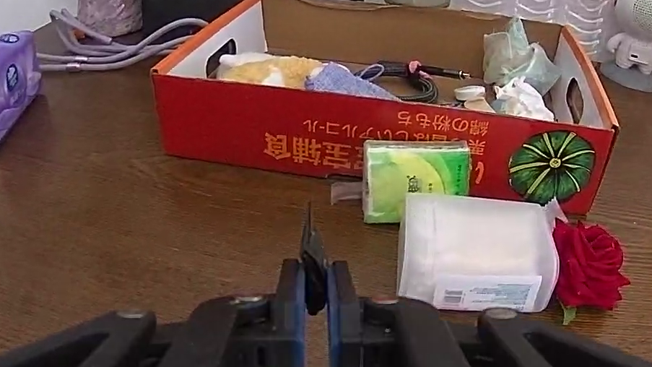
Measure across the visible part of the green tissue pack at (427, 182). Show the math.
Real size ≈ 6.8 cm
Edge pixels: (362, 182), (469, 183)
Apparent size = √((469 − 362)² + (183 − 182)²) = 107 px
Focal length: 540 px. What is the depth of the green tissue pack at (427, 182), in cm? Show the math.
Depth = focal length × real size ÷ apparent size = 540 × 6.8 ÷ 107 = 34.3 cm
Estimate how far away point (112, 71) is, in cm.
56.4
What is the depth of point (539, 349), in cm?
7.9
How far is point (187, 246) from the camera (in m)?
0.326
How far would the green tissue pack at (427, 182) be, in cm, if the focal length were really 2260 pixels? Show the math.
Depth = focal length × real size ÷ apparent size = 2260 × 6.8 ÷ 107 = 143.6 cm
